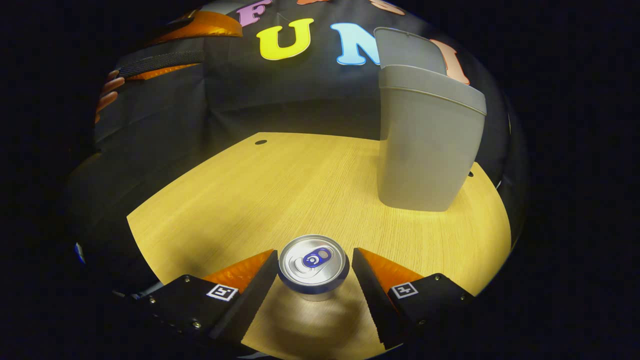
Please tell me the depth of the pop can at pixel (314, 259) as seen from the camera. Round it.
13 cm.
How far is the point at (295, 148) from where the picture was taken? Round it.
56 cm.
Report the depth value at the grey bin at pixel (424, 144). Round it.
21 cm.
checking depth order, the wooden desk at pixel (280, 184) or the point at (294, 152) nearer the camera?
The wooden desk at pixel (280, 184).
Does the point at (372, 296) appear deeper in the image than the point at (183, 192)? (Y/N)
N.
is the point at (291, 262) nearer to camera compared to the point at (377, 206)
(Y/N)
Y.
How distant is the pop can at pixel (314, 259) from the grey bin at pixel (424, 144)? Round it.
24 cm.
